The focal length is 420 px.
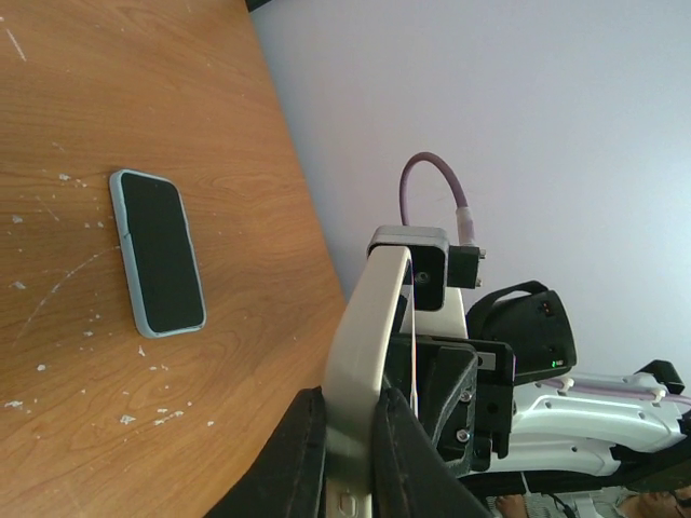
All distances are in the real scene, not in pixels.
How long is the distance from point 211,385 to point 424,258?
28.1 cm

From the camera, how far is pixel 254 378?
477 millimetres

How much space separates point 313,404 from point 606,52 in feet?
2.584

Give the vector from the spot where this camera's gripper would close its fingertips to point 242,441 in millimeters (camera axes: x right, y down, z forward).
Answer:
(-103, 150, 332)

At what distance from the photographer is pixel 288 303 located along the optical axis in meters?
0.597

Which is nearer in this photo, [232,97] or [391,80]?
[232,97]

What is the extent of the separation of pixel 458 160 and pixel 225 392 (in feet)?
1.785

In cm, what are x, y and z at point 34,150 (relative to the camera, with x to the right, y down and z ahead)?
(-22.8, -8.1, 30.9)

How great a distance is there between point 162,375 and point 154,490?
3.47 inches

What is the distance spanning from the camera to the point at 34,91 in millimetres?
323

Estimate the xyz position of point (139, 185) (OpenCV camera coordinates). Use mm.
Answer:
(-183, -68, 380)

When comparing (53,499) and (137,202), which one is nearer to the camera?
(53,499)

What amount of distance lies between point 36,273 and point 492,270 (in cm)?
66.3

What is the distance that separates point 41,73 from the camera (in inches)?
13.11

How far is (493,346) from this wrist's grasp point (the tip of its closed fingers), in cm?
16.9

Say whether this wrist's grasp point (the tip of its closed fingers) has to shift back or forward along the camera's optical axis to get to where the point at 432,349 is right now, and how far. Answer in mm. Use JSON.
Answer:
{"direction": "forward", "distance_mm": 132}

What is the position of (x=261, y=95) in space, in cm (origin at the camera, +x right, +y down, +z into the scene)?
(-13.7, -28.1, 71.8)

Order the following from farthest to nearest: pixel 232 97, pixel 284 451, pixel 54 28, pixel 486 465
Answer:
pixel 232 97 → pixel 54 28 → pixel 486 465 → pixel 284 451

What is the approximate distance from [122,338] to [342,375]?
1.007 ft

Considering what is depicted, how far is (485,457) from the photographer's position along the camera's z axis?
8.94 inches

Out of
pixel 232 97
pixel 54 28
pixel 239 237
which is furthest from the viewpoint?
pixel 232 97

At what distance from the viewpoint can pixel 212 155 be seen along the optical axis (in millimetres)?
525

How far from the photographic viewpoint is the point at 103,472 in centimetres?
28.9

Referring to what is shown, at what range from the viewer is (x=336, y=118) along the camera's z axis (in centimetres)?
79.3

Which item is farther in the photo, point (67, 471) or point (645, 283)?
point (645, 283)

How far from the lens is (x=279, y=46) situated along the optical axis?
2.667 feet

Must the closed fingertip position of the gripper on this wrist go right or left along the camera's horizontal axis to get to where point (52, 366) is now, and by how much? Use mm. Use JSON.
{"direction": "left", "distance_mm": 194}
